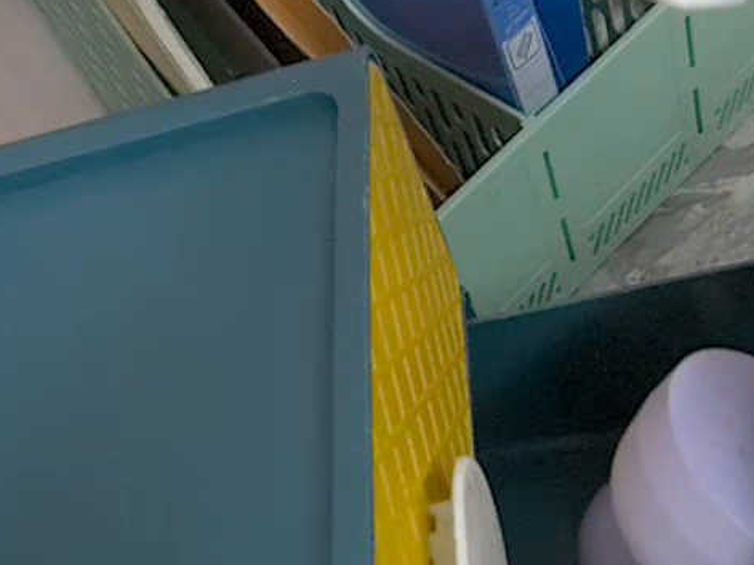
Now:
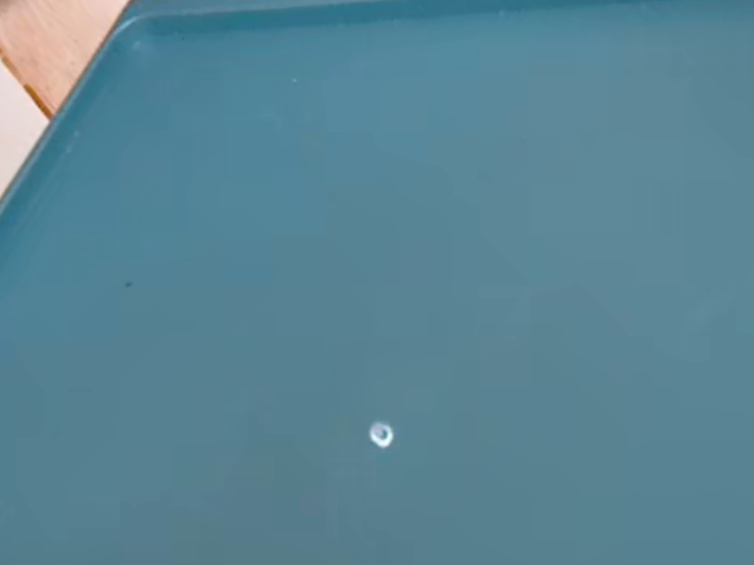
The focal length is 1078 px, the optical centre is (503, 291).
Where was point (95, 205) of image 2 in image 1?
out of view
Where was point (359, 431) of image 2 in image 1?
out of view
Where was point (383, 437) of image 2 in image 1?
out of view
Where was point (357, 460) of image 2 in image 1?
out of view
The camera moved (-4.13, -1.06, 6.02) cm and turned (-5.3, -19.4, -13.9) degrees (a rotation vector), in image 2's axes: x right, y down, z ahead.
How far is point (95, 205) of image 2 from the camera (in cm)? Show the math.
Match in image 1: out of view, so can't triangulate
Depth by eye ≈ 19.2 cm
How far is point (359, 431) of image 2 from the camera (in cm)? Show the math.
Match in image 1: out of view, so can't triangulate
Depth by eye ≈ 14.3 cm
